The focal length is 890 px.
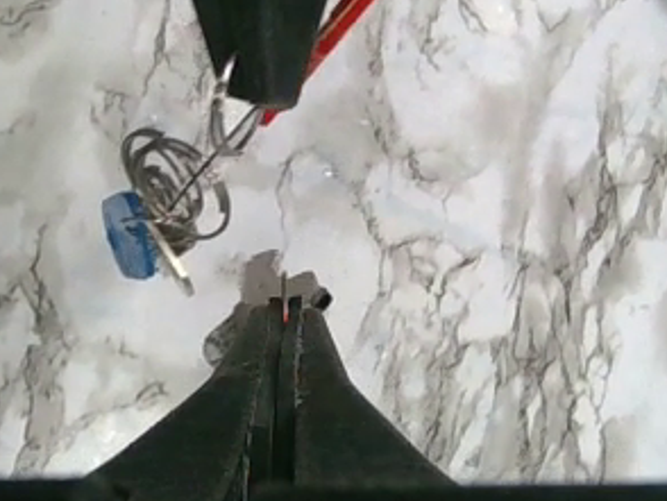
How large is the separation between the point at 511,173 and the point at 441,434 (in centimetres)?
12.5

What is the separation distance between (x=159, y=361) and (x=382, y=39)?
0.564ft

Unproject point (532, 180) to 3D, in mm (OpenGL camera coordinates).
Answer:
(95, 34, -425)

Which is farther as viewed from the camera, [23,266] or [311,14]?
[23,266]

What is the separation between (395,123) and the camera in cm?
40.2

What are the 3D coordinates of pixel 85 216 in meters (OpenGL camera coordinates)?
(-0.100, 0.014, -0.357)

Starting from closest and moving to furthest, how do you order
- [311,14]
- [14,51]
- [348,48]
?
[311,14], [14,51], [348,48]

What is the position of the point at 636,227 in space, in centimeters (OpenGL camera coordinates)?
(15.1, 1.2, -44.5)

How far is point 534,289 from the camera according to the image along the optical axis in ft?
1.395

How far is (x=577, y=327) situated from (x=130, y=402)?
21.3cm

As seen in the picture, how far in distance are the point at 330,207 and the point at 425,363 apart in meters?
0.083

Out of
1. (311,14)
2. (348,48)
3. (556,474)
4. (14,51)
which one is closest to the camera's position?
(311,14)

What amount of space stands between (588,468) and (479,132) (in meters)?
0.170

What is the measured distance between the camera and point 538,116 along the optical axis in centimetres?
42.7

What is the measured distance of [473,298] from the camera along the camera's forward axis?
1.359 ft

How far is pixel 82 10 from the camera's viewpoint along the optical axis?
35.6 centimetres

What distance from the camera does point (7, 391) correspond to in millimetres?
347

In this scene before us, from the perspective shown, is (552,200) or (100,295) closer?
(100,295)

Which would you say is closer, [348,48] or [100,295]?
[100,295]

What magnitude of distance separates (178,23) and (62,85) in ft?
0.179

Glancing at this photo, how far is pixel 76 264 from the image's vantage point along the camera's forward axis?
355 millimetres

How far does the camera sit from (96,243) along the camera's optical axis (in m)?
0.358

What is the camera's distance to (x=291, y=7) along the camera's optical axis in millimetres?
151
